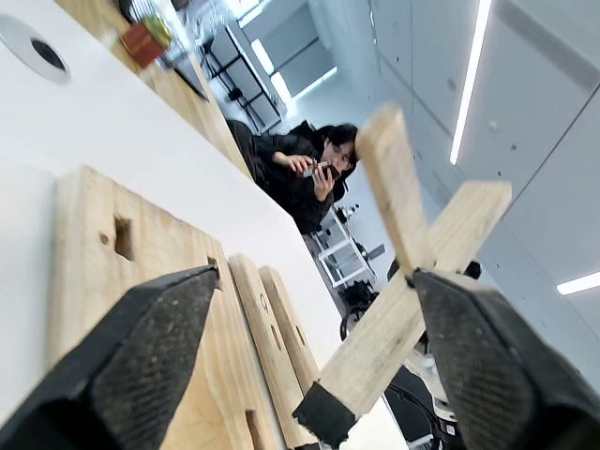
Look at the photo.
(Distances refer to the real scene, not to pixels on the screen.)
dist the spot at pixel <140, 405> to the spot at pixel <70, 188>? 18.6 cm
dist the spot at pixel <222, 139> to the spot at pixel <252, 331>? 57.7 cm
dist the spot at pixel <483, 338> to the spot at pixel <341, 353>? 13.6 cm
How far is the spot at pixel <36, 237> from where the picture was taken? 16.0 cm
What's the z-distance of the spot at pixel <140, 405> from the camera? 6.0 cm
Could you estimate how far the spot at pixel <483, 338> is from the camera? 6.1 cm
